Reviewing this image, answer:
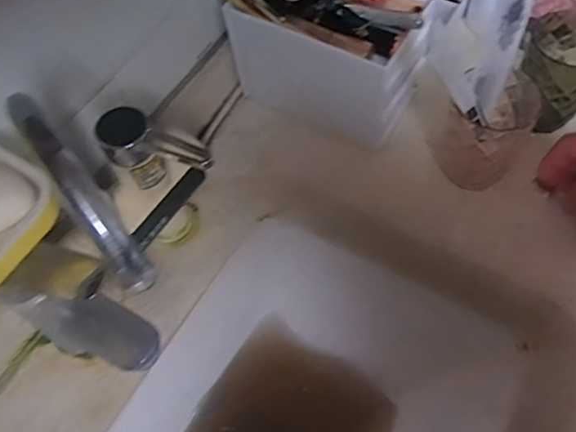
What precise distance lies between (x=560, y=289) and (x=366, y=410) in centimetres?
23.1

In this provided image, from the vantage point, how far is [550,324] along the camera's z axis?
0.480 m

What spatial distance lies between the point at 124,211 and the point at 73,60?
0.127 meters

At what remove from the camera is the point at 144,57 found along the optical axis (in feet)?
1.714

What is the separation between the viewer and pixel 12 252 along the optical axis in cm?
34.4

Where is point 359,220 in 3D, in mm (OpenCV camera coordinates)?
(70, 4, 550)

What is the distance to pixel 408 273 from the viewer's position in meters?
0.521

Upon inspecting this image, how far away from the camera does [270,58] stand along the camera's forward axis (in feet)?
1.818

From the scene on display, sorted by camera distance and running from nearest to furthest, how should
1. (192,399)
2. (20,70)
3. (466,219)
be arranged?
(20,70)
(466,219)
(192,399)

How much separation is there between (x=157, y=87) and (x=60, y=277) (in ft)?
0.783

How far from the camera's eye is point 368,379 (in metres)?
0.593

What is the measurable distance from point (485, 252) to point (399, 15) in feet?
0.755

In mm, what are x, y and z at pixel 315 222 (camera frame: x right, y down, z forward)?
(28, 7, 553)

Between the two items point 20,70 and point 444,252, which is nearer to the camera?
point 20,70

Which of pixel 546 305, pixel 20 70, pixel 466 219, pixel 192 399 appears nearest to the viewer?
pixel 20 70

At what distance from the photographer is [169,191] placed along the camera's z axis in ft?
1.600

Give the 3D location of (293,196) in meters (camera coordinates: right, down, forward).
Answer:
(0.006, -0.020, 0.568)

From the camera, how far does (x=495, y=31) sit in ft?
1.511

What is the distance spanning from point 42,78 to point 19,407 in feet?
0.885

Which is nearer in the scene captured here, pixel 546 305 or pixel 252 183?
pixel 546 305

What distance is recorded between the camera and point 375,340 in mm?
590

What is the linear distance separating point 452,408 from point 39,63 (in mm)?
470

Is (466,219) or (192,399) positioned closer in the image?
(466,219)
